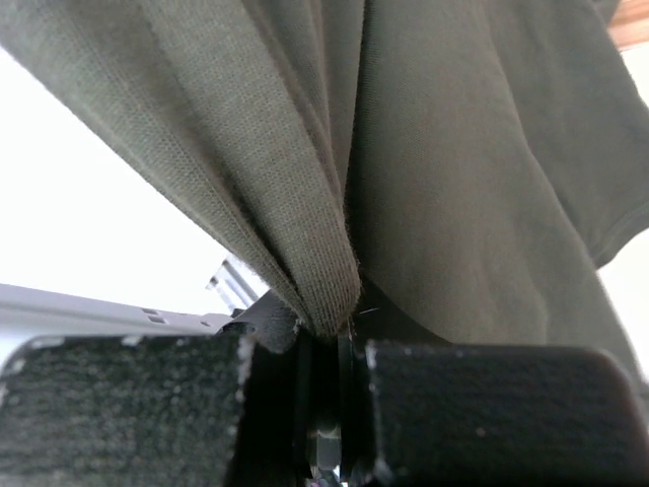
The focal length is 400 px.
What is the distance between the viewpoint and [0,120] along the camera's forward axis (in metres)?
0.350

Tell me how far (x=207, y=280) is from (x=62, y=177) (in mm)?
219

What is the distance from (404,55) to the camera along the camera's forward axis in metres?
0.138

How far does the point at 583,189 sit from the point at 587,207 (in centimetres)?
1.3

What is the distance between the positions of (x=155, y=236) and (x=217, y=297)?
112 millimetres

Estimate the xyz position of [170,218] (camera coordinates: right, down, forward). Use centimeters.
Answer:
(-19.5, -3.4, 48.8)

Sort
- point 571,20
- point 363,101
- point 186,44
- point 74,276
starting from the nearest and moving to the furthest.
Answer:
1. point 186,44
2. point 363,101
3. point 571,20
4. point 74,276

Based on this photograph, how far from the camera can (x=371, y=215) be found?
0.139m

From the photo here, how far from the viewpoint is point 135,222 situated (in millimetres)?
464

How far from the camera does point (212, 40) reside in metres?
0.072

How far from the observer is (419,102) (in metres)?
0.144

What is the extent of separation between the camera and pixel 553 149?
24.8cm

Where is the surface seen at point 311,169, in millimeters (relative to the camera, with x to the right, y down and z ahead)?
(-4, -16, 82)

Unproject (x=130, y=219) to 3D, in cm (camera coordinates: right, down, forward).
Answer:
(-23.1, -3.1, 45.9)

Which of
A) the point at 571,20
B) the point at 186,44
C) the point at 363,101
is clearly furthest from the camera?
the point at 571,20

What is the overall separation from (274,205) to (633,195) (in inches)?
11.44

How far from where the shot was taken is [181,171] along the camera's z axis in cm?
7.2

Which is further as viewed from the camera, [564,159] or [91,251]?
[91,251]

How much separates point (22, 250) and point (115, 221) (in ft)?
0.296

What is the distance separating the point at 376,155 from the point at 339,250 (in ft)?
0.200

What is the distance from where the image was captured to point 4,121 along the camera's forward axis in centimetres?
35.2

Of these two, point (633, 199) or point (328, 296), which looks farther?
point (633, 199)

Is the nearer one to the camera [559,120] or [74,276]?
[559,120]
